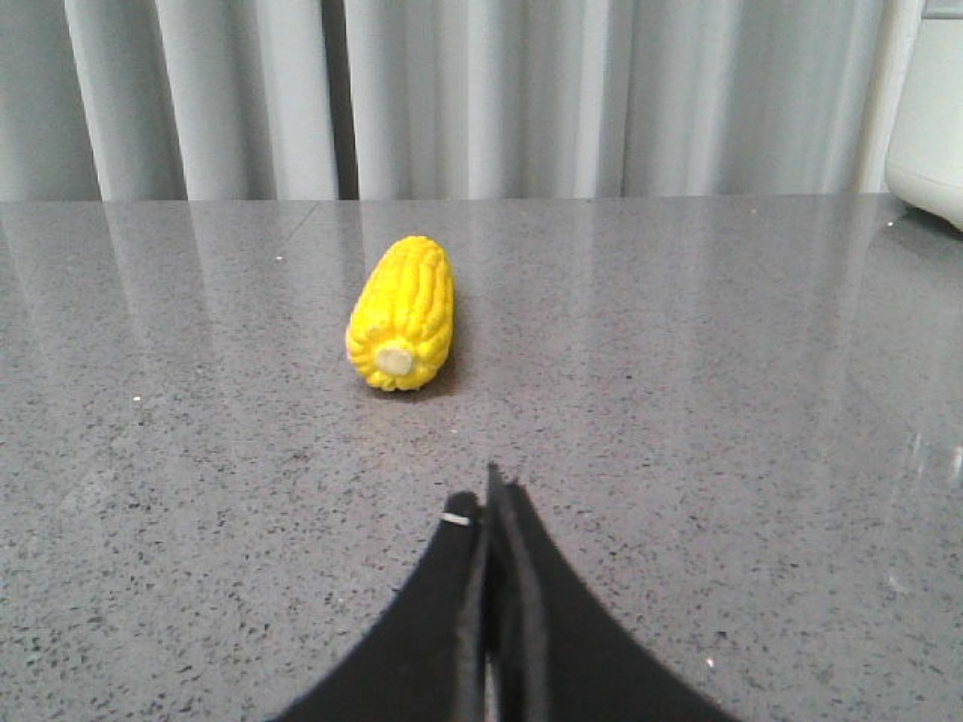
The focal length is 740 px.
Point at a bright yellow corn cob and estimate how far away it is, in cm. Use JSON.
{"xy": [402, 315], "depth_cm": 34.9}
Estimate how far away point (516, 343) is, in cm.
42.0
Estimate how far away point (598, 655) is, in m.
0.07
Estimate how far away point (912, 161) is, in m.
0.63
